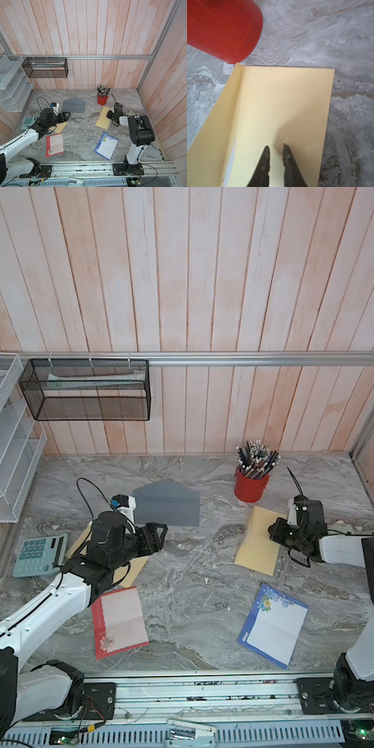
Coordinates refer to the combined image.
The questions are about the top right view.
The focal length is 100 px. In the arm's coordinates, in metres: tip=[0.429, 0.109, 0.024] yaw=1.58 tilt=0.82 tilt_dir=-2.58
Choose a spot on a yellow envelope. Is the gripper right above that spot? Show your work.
Yellow envelope: at (287, 100)
Where the gripper would land: (283, 148)
Offset right in the image ≈ 0.006 m
Offset up in the image ≈ 0.045 m
Image right, in the arm's axes = (cos(yaw), sin(yaw)) = (cos(1.58), sin(1.58)) = (-0.009, 1.000)
Image up, in the arm's axes = (-sin(yaw), cos(yaw)) = (-1.000, -0.009)
Move = offset right × image right + offset up × image up = 0.006 × (-0.009, 1.000) + 0.045 × (-1.000, -0.009) = (-0.045, 0.006) m
New position = tip + move = (0.429, 0.109) + (-0.045, 0.006) = (0.384, 0.115) m
Length of the move = √((-0.045)² + 0.006²) = 0.045 m
Lined up (within 0.02 m)? 0.045 ≥ 0.02, so no
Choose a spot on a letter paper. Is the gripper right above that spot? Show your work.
Letter paper: at (231, 161)
Where the gripper would land: (283, 148)
Offset right in the image ≈ -0.069 m
Offset up in the image ≈ -0.022 m
Image right, in the arm's axes = (cos(yaw), sin(yaw)) = (cos(1.58), sin(1.58)) = (-0.009, 1.000)
Image up, in the arm's axes = (-sin(yaw), cos(yaw)) = (-1.000, -0.009)
Move = offset right × image right + offset up × image up = -0.069 × (-0.009, 1.000) + (-0.022) × (-1.000, -0.009) = (0.023, -0.069) m
New position = tip + move = (0.429, 0.109) + (0.023, -0.069) = (0.452, 0.040) m
Length of the move = √(0.023² + (-0.069)²) = 0.073 m
Lined up (within 0.02 m)? 0.073 ≥ 0.02, so no
